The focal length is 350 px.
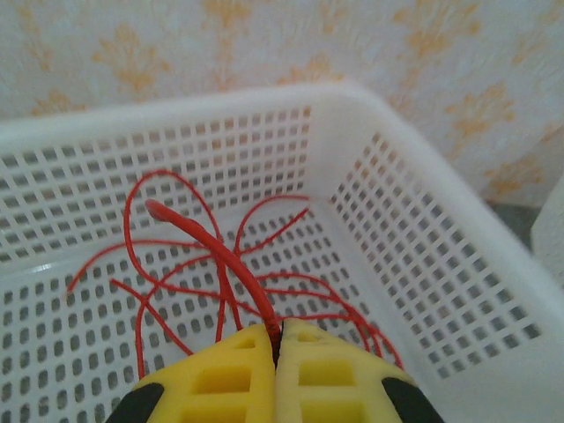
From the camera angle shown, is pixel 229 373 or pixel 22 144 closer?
pixel 229 373

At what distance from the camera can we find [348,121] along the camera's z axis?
0.889 feet

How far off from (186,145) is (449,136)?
0.228 meters

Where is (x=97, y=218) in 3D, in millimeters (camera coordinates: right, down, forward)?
(-131, 5, 251)

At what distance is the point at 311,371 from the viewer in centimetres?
7.0

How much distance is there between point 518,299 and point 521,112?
0.588ft

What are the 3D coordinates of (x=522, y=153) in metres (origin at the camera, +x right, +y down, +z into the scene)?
(0.227, -0.054, 0.319)

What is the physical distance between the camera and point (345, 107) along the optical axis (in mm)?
267

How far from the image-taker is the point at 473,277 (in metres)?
0.206

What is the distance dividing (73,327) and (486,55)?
13.66 inches

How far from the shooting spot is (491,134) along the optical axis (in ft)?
0.996

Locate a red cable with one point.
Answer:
[211,242]

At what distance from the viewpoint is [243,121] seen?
0.251 m

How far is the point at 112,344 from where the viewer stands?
227 mm

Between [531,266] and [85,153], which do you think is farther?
[85,153]

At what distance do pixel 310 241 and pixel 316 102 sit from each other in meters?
0.113

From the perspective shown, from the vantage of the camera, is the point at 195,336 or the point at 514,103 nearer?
the point at 195,336

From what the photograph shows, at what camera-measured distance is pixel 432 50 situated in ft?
0.817
